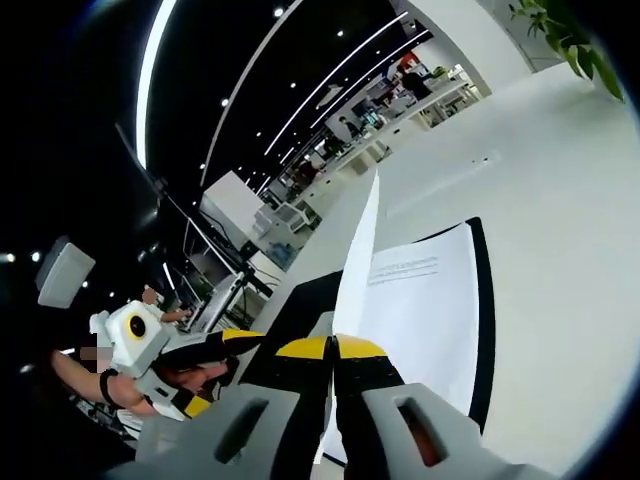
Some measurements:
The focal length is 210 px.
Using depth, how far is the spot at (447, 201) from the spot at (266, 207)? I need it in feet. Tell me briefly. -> Around 12.6 ft.
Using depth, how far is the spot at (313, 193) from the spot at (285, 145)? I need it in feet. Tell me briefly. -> Around 10.7 ft.
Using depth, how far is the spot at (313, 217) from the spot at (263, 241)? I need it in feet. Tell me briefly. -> Around 4.6 ft.
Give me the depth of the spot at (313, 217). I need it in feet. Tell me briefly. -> 11.4 ft from the camera.
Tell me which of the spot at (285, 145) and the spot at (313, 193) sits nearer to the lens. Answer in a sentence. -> The spot at (313, 193) is the nearer one.
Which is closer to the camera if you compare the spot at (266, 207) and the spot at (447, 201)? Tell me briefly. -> The spot at (447, 201).
